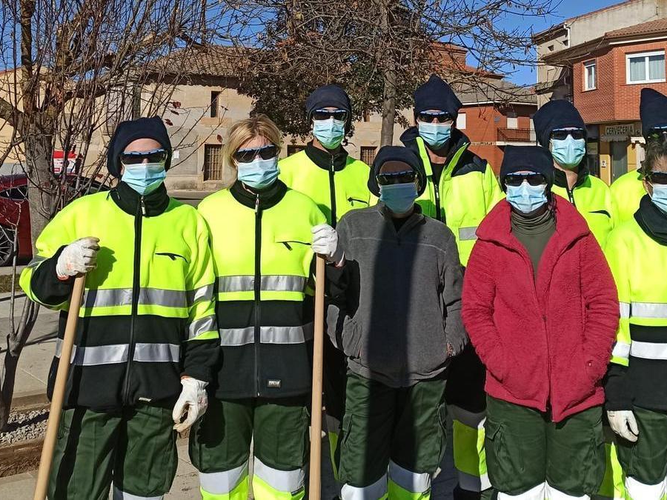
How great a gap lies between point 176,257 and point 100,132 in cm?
250

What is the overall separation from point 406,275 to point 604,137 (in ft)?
111

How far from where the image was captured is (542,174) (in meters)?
3.44

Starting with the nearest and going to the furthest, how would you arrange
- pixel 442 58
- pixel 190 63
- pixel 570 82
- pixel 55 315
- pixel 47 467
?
pixel 47 467 < pixel 190 63 < pixel 442 58 < pixel 55 315 < pixel 570 82

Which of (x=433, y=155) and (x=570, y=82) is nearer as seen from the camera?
(x=433, y=155)

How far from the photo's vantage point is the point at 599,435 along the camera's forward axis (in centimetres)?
339

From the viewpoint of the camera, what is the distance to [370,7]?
8056 millimetres

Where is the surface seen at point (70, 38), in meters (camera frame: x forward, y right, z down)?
(4.87, -1.61, -1.30)

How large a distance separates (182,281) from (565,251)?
1637 mm

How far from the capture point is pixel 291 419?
11.7 ft

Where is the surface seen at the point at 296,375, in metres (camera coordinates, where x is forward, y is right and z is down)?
(3.56, -0.17, 0.57)

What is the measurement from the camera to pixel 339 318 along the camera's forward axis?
377cm

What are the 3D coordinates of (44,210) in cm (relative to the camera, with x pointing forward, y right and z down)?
(536, -195, -27)

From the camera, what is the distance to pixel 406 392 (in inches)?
145

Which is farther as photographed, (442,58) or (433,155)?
(442,58)

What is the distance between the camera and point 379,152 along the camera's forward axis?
12.6 feet

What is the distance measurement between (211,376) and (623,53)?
33.1 meters

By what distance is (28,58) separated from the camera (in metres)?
4.95

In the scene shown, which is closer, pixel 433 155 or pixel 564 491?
pixel 564 491

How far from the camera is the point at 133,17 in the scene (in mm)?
4980

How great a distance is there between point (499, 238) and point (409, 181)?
0.54 meters

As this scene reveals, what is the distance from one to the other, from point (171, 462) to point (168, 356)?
45 cm

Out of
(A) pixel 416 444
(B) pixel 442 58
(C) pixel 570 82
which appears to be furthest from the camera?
(C) pixel 570 82
